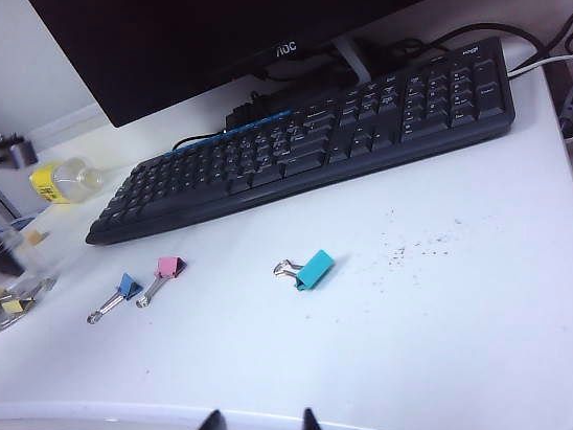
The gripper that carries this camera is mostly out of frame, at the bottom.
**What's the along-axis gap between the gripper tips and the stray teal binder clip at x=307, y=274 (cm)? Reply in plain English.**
To be level with the stray teal binder clip at x=307, y=274, the gripper must still advance 17.4 cm.

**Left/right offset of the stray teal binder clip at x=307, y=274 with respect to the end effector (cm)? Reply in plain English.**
Lining my fingers up with the stray teal binder clip at x=307, y=274 takes a sideways move of 0.4 cm to the right.

